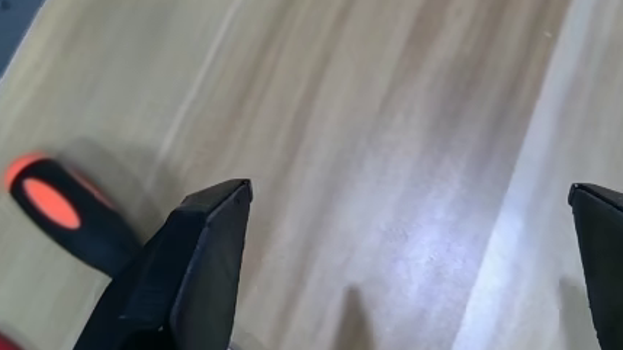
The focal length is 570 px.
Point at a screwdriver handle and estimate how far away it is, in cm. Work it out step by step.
Location: (58, 199)
Edge pixels: (50, 238), (92, 187)
Span in the image = sqrt((92 - 50)**2 + (238 - 187)**2) = 66 px
True span ~ 2.3 cm
Depth = focal length * true span / span in the image = 570 * 2.3 / 66 = 19.9 cm
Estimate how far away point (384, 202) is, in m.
0.209
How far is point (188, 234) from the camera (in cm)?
9.7
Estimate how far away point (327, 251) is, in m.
0.208
